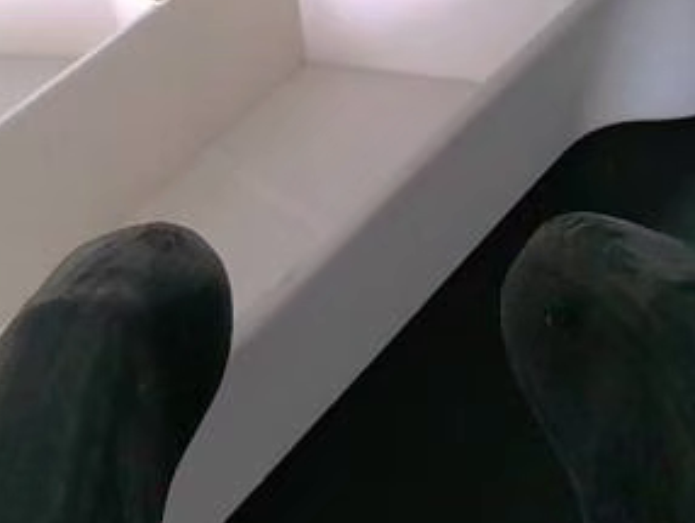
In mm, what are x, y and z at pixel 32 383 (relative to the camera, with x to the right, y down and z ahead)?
(-21, 8, 66)

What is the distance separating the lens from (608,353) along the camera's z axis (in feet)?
0.253

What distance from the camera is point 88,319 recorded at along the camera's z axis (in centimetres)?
7.2

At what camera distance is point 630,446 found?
75 millimetres

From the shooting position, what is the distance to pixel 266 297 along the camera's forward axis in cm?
9.8

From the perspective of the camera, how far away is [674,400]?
0.066 meters

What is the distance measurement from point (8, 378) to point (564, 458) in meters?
0.049

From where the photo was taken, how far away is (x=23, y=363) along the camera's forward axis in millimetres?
69

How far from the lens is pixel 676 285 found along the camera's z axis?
0.076 m

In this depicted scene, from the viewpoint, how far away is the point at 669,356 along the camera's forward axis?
0.067 metres

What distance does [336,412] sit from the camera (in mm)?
122

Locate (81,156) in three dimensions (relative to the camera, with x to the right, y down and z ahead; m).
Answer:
(-0.032, -0.012, 0.116)

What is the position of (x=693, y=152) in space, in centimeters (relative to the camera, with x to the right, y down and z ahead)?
(5.2, -1.7, 15.5)

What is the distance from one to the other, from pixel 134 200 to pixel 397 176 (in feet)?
0.131

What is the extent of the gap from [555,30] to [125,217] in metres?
0.059
